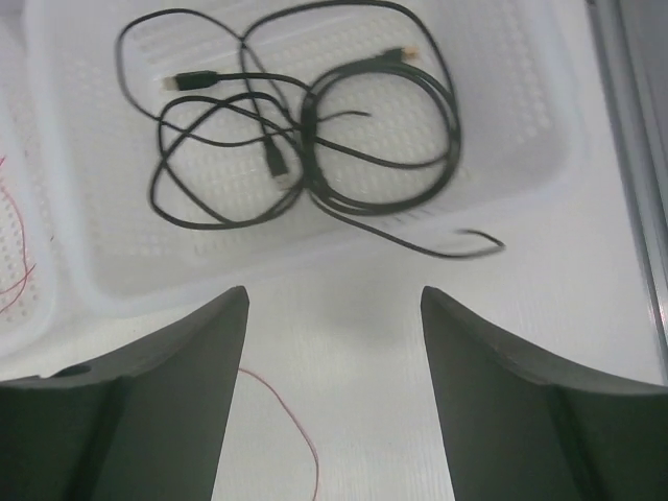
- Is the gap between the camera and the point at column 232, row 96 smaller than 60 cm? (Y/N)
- Y.
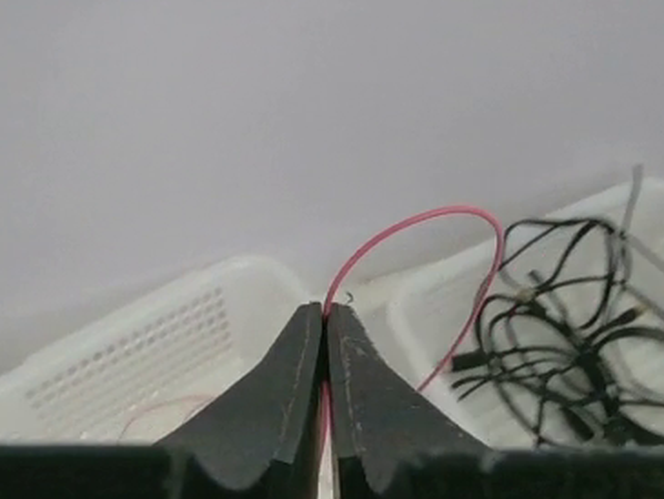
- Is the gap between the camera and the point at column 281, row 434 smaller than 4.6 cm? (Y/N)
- N.
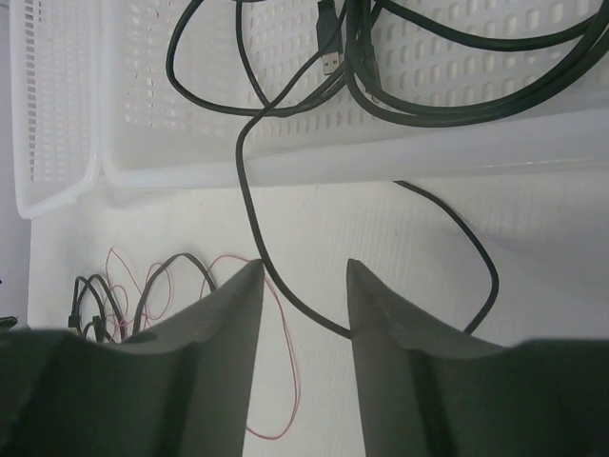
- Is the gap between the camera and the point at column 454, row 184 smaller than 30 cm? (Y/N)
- Y.
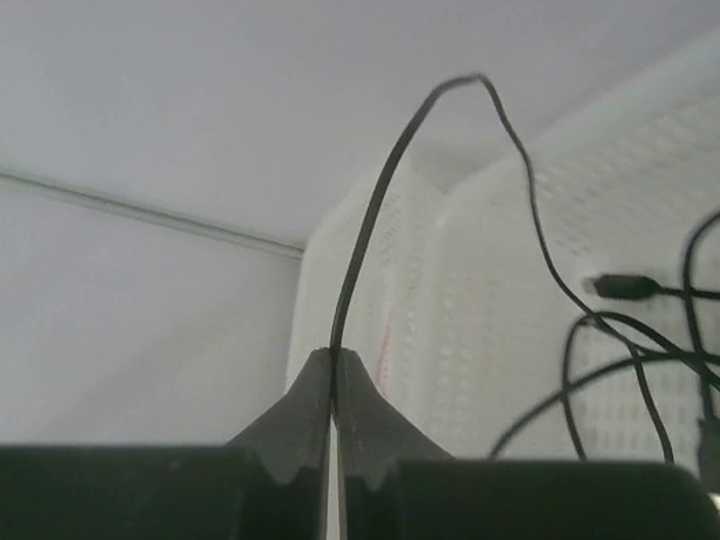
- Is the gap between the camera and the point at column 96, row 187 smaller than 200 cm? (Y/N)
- Y.
